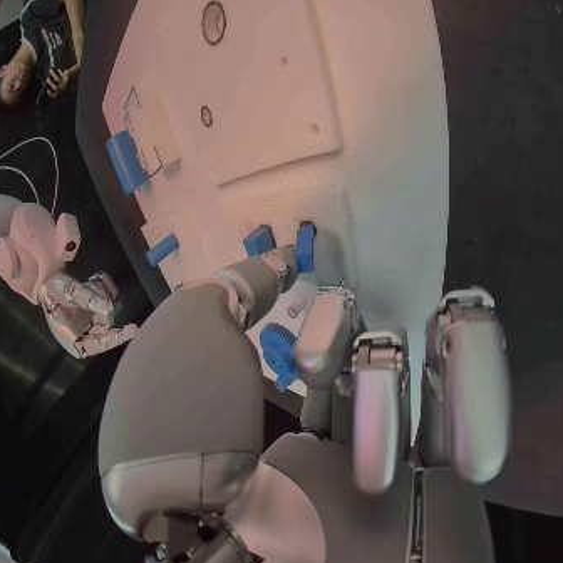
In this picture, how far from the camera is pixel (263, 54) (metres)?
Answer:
0.097 metres or so.
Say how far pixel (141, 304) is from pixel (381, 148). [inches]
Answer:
Straight line: 52.4 inches.
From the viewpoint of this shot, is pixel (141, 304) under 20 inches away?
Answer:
no
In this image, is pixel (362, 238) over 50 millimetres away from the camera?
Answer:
yes
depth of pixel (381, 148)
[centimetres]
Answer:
Somewhere near 9.5 centimetres.
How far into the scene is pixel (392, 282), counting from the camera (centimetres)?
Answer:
Maybe 12.5 centimetres.
